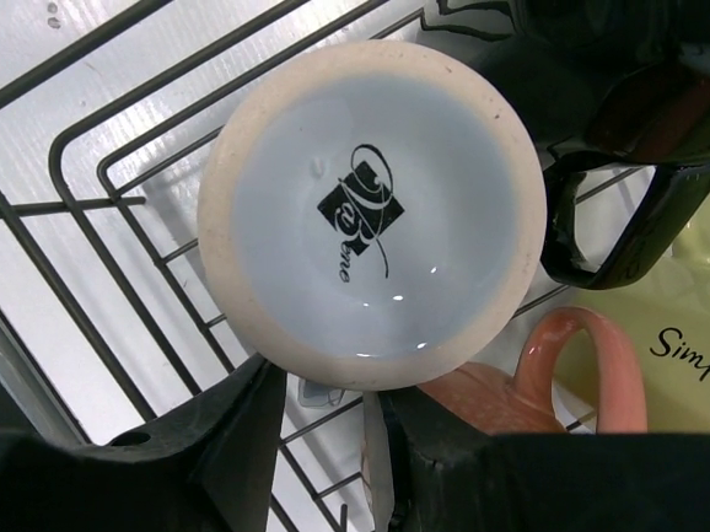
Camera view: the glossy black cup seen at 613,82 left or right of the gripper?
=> right
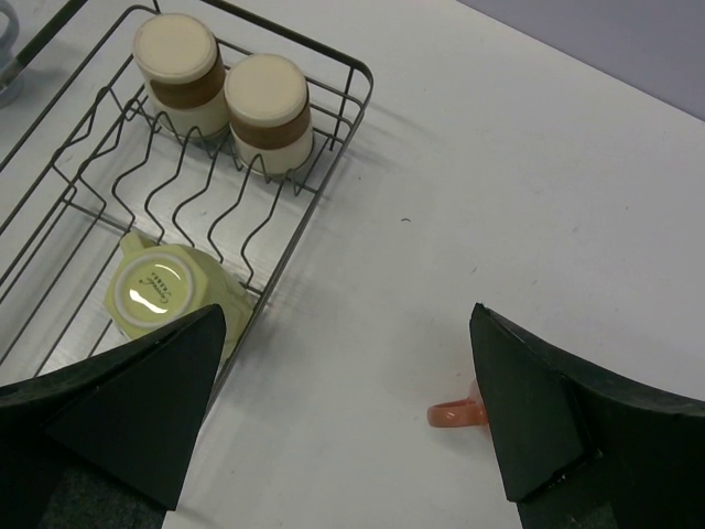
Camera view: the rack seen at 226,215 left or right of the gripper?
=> left
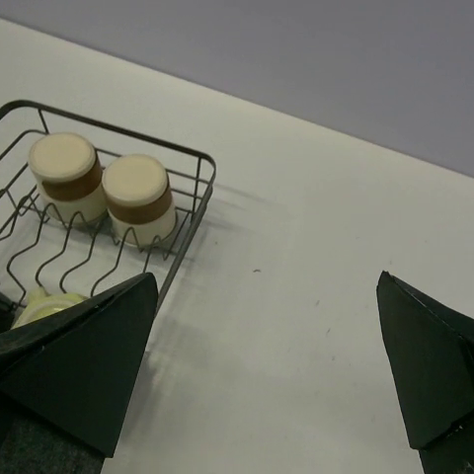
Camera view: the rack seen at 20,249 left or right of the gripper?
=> left
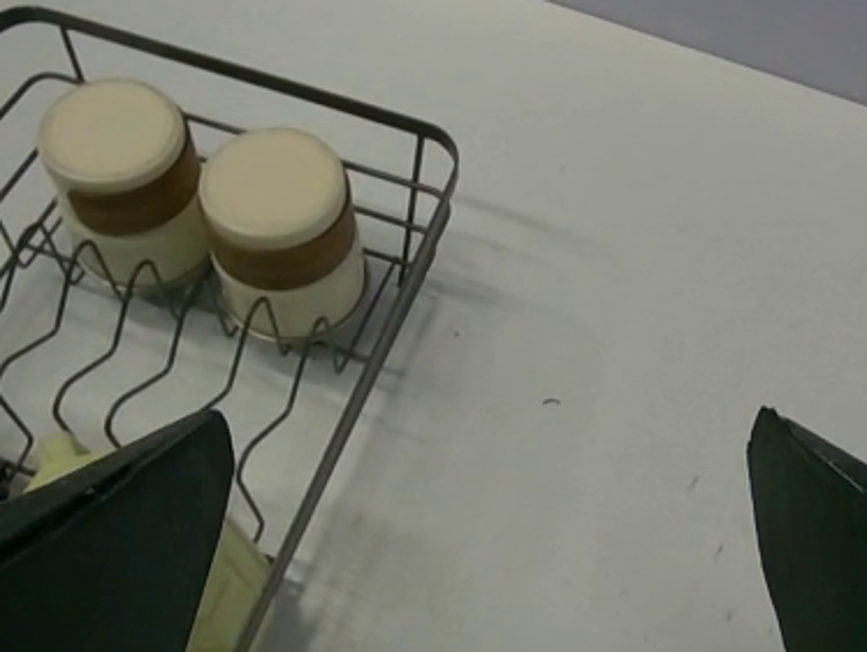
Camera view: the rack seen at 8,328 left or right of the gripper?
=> left
